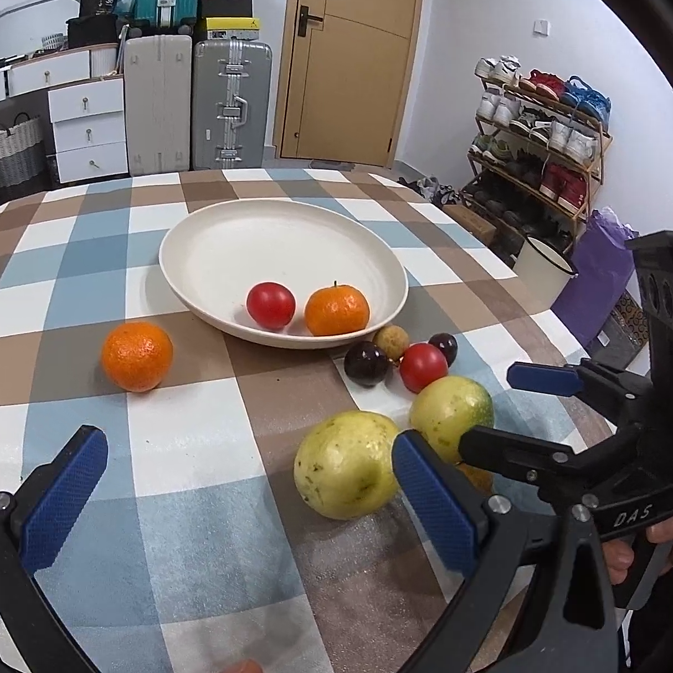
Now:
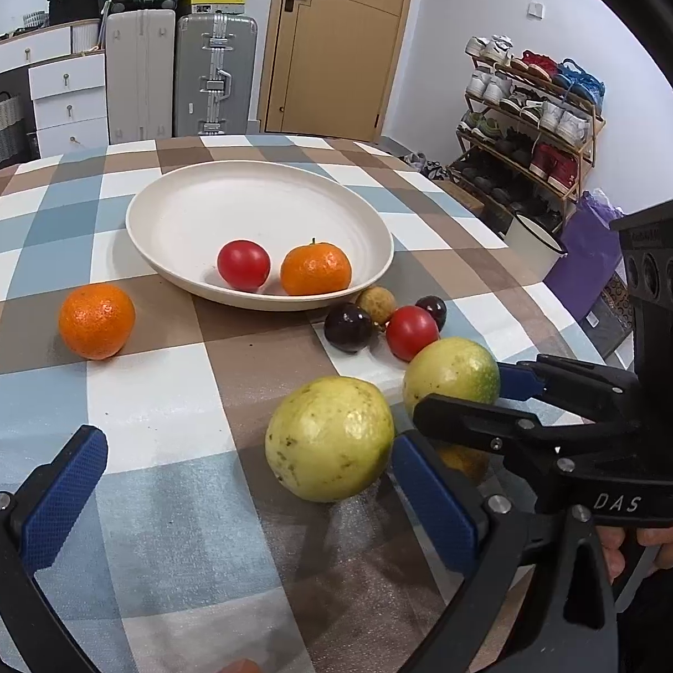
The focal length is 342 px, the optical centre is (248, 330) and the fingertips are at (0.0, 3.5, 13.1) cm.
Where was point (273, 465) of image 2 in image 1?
[300, 487]
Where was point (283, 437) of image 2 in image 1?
[311, 464]
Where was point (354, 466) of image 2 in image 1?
[371, 488]
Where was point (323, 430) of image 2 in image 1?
[345, 458]
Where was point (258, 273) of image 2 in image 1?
[284, 313]
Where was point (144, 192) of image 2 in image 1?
[174, 230]
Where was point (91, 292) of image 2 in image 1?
[133, 331]
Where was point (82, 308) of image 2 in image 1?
[126, 345]
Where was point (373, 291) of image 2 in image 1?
[389, 329]
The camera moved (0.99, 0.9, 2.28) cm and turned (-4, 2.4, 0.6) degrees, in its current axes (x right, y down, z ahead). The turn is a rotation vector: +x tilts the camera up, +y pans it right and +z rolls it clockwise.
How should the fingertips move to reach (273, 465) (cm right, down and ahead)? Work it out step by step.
Same point in image 1: (300, 487)
Lens distortion: too large to triangulate
Depth by eye ≈ 14.2 cm
Right of the camera ≈ 1.1 cm
Down from the camera ≈ 5.9 cm
Offset = (right, down, depth) - fingertips = (1.1, 5.9, 14.2) - (0.0, 3.5, 13.1) = (1.1, 2.4, 1.1) cm
Between the fingers? no
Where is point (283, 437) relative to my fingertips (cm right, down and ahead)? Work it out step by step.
Same point in image 1: (311, 464)
Lens distortion: too large to triangulate
Depth by eye ≈ 13.6 cm
Right of the camera ≈ 1.5 cm
Down from the camera ≈ 4.4 cm
Offset = (right, down, depth) - fingertips = (1.5, 4.4, 13.6) - (0.0, 3.5, 13.1) = (1.5, 0.9, 0.5) cm
Between the fingers? maybe
